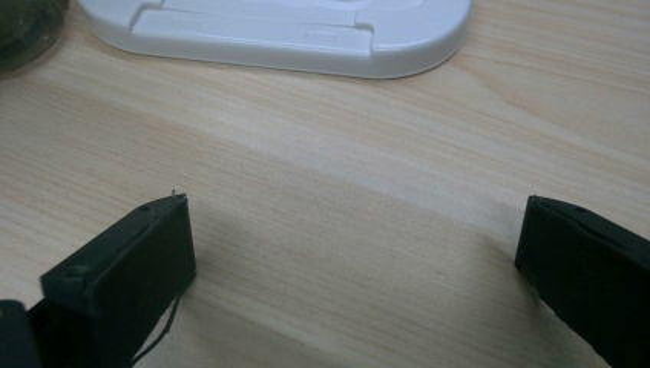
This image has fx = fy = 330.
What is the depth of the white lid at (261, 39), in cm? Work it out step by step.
Physical size ≈ 14.6 cm
Opposite edges: (101, 39), (462, 39)
Size in pixels = 462 − 101 = 361 px
Depth = focal length × physical size / size in pixels = 330 × 14.6 / 361 = 13.3 cm
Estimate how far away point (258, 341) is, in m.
0.09
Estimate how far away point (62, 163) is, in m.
0.11
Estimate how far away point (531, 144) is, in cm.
11.6
